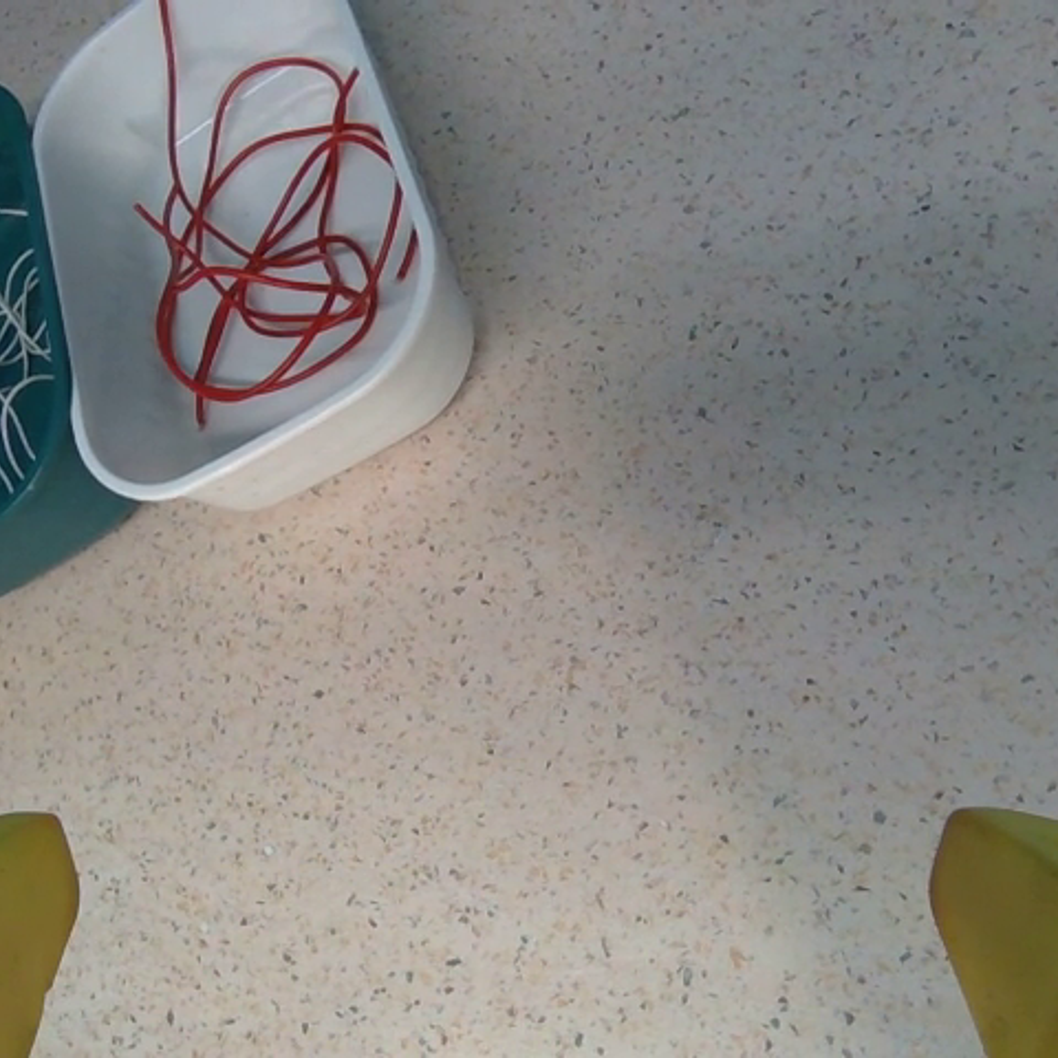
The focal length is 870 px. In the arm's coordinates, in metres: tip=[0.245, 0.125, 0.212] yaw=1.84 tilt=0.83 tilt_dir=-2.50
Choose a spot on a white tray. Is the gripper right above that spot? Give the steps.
White tray: pixel (331, 430)
Going straight down, the gripper lands at: (741, 820)
Gap right in the image ~ -0.122 m
Gap up in the image ~ 0.134 m
Image right, in the arm's axes = (cos(yaw), sin(yaw)) = (cos(1.84), sin(1.84)) = (-0.266, 0.964)
Image up, in the arm's axes = (-sin(yaw), cos(yaw)) = (-0.964, -0.266)
Move = gap right * image right + gap up * image up = -0.122 * (-0.266, 0.964) + 0.134 * (-0.964, -0.266) = (-0.097, -0.153) m
Goal = tip + move = (0.245, 0.125) + (-0.097, -0.153) = (0.148, -0.028) m
Length of the move = sqrt((-0.097)**2 + (-0.153)**2) = 0.181 m
Lined up (within 0.02 m)? 0.181 >= 0.02, so no
